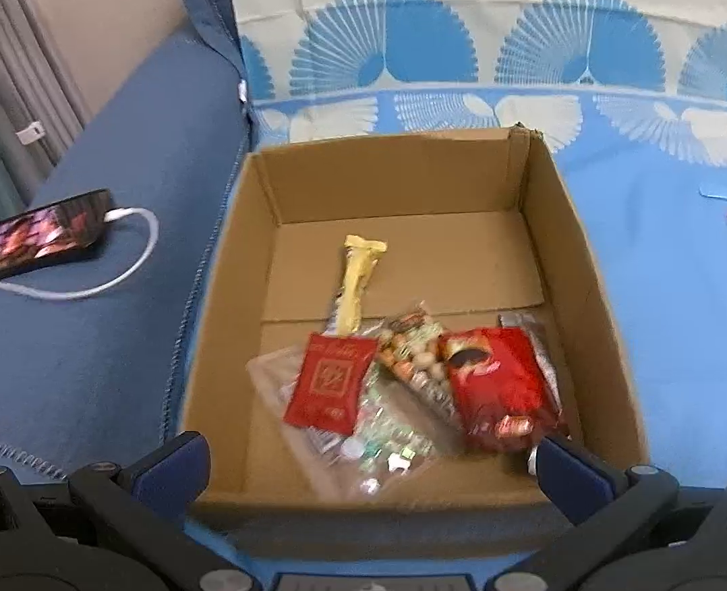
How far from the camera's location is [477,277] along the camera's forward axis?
0.464 meters

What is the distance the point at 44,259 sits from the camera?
0.361m

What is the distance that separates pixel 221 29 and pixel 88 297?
0.470 metres

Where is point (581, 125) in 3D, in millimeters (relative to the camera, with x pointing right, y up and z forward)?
(303, 240, 628)

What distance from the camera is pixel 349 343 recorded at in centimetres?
39.6

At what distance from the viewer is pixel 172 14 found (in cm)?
80.6

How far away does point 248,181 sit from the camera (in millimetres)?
458

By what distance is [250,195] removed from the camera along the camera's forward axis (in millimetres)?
460

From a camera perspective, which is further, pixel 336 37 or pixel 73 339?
pixel 336 37

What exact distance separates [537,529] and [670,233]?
387mm

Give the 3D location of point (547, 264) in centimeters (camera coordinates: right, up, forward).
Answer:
(16.9, 2.9, 44.1)

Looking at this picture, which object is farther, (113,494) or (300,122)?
(300,122)

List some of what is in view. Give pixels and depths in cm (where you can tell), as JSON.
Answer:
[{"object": "larger red bag", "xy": [495, 388], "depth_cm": 35.1}, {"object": "yellow wrapped bar", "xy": [358, 283], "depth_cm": 44.6}, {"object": "cardboard box", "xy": [583, 263], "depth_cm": 34.9}, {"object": "phone", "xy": [40, 239], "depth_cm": 37.3}, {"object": "flat red packet", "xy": [331, 381], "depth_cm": 37.7}, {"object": "white cable", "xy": [152, 240]}]

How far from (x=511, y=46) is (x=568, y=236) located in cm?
40.3

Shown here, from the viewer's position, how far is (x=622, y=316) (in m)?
0.443

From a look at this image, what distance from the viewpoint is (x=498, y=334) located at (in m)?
0.391

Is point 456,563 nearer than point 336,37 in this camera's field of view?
Yes

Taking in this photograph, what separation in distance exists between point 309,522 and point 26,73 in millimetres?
968
